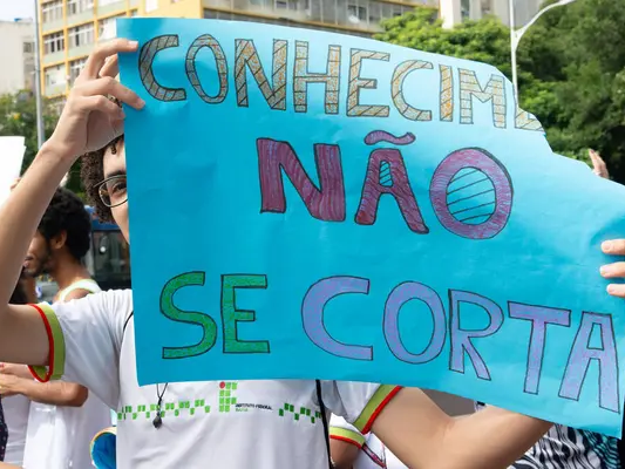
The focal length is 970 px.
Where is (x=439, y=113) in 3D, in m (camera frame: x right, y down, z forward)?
(0.21, -0.21, 1.64)

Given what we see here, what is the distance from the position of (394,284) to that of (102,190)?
0.73 metres

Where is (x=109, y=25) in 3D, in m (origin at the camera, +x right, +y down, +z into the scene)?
(-12.80, -13.21, 60.96)

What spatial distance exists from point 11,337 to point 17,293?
2.36 meters

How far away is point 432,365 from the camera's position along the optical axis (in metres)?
1.63

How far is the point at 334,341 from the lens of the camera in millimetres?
1659

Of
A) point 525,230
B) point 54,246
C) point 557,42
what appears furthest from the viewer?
point 557,42

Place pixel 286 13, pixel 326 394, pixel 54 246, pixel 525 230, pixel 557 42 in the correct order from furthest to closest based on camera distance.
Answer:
pixel 286 13 > pixel 557 42 > pixel 54 246 > pixel 326 394 > pixel 525 230

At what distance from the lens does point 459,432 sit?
1.72 meters

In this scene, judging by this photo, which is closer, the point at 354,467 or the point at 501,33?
the point at 354,467

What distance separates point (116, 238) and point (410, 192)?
15576 mm

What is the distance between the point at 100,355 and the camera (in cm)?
192

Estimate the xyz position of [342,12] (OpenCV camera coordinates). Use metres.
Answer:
(1.78, -12.98, 56.47)

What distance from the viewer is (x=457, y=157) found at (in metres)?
1.63

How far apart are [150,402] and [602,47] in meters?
26.3

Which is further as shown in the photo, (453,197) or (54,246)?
(54,246)

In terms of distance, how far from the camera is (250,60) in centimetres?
166

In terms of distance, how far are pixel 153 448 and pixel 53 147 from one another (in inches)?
23.2

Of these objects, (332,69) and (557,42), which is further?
(557,42)

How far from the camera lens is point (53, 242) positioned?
4.03 meters

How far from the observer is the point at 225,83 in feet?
5.46

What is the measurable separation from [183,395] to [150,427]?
8 cm

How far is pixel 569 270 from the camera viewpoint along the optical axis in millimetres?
1553
